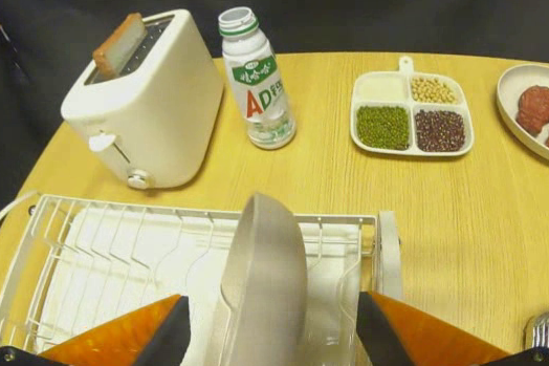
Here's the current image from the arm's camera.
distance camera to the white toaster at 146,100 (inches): 12.3
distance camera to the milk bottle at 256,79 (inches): 13.2
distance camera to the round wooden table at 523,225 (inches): 11.6
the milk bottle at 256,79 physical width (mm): 54
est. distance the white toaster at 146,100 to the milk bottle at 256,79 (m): 0.112
